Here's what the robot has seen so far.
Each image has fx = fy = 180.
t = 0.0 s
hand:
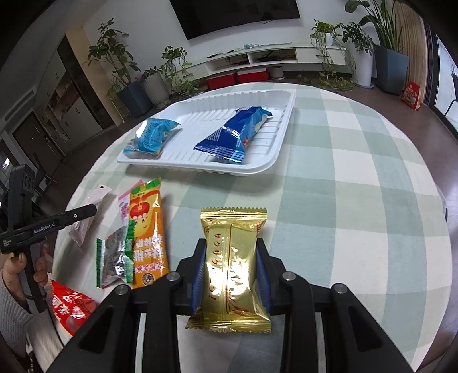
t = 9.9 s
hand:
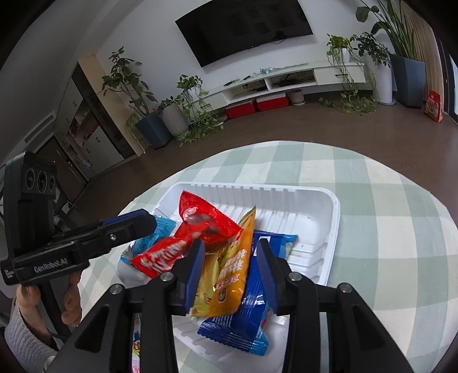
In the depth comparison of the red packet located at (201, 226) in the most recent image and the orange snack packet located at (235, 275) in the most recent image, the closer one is the orange snack packet.
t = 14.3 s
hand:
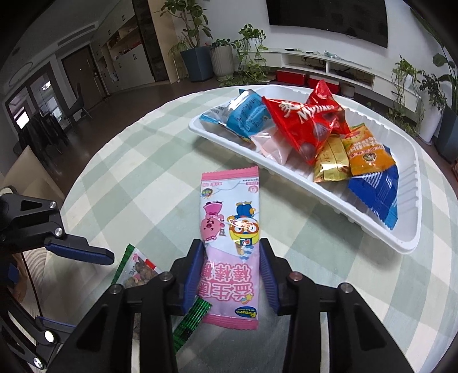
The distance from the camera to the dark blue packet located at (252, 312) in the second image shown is 0.110 m.
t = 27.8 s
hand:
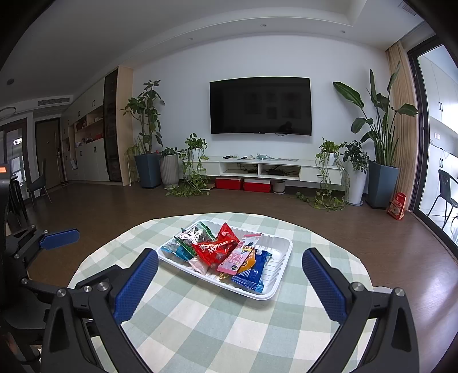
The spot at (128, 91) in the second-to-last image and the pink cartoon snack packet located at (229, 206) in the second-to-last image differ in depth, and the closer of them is the pink cartoon snack packet located at (229, 206) in the second-to-last image.
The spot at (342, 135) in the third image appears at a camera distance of 0.170 m.
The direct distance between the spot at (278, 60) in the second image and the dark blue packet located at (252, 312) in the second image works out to 2.177 m.
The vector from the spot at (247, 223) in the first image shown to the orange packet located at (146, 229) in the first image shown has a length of 0.101 m.
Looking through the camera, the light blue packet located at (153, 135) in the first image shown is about 0.259 m away.
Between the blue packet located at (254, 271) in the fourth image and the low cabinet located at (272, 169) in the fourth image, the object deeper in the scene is the low cabinet.
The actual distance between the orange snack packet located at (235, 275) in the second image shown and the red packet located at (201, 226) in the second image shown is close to 0.062 m.
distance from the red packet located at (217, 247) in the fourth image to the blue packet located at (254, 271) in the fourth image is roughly 0.089 m
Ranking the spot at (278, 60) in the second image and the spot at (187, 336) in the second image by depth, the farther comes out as the spot at (278, 60) in the second image.
